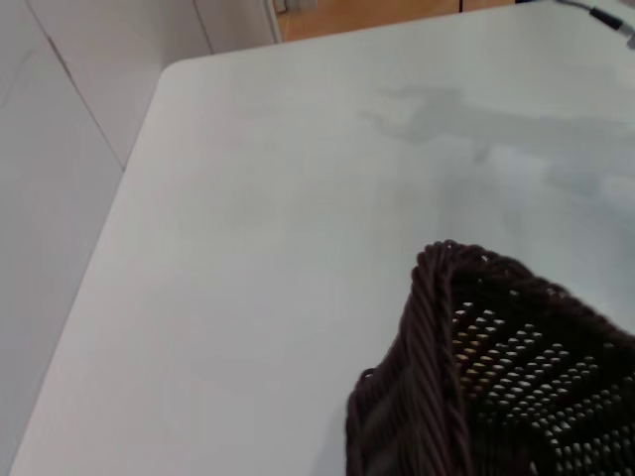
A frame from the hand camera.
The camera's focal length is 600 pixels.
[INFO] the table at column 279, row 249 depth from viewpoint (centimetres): 55
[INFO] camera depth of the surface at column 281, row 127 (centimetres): 68
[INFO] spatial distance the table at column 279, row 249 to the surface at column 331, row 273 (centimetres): 6
